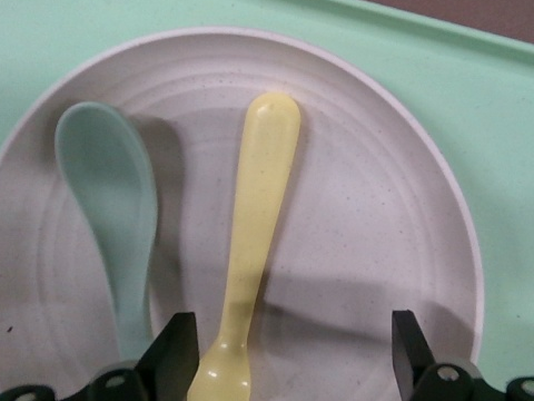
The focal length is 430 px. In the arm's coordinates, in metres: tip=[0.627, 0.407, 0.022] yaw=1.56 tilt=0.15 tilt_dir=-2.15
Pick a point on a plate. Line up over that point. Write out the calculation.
Plate: pixel (388, 227)
Going straight down, the gripper lands at: (300, 316)
Error right in the picture ≈ 0.036 m
Error up in the picture ≈ 0.037 m
Picture right, in the arm's axes = (cos(yaw), sin(yaw)) = (cos(1.56), sin(1.56)) = (0.011, 1.000)
Picture up, in the arm's axes = (-sin(yaw), cos(yaw)) = (-1.000, 0.011)
Move = error right × picture right + error up × picture up = 0.036 × (0.011, 1.000) + 0.037 × (-1.000, 0.011) = (-0.037, 0.036) m
Target = tip + move = (0.627, 0.407) + (-0.037, 0.036) = (0.590, 0.443) m
Distance to move = √((-0.037)² + 0.036²) = 0.052 m
Lined up already (within 0.02 m)? 0.052 ≥ 0.02, so no
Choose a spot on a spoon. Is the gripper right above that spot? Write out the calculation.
Spoon: pixel (104, 193)
Going straight down, the gripper lands at: (300, 316)
Error right in the picture ≈ -0.078 m
Error up in the picture ≈ 0.052 m
Picture right, in the arm's axes = (cos(yaw), sin(yaw)) = (cos(1.56), sin(1.56)) = (0.011, 1.000)
Picture up, in the arm's axes = (-sin(yaw), cos(yaw)) = (-1.000, 0.011)
Move = error right × picture right + error up × picture up = -0.078 × (0.011, 1.000) + 0.052 × (-1.000, 0.011) = (-0.053, -0.077) m
Target = tip + move = (0.627, 0.407) + (-0.053, -0.077) = (0.574, 0.330) m
Distance to move = √((-0.053)² + (-0.077)²) = 0.093 m
Lined up (within 0.02 m)? 0.093 ≥ 0.02, so no
